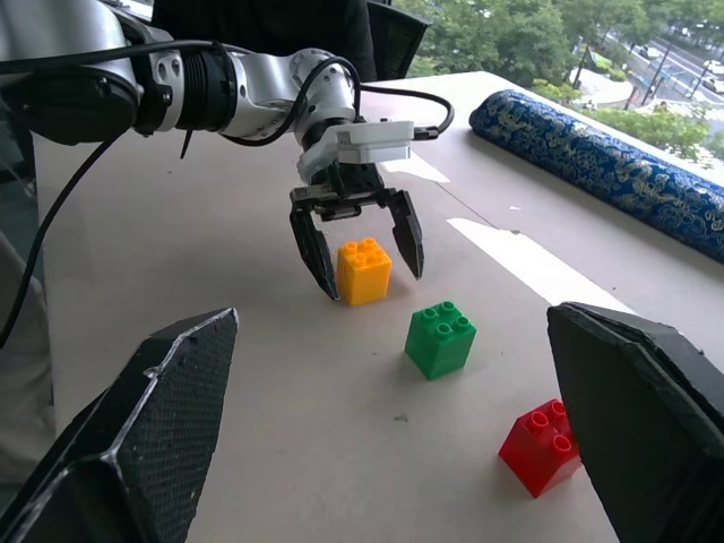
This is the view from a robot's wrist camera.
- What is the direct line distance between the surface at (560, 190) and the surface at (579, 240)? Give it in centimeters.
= 10.4
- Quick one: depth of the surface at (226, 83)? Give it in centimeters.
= 31.5
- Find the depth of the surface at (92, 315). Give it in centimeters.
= 31.9
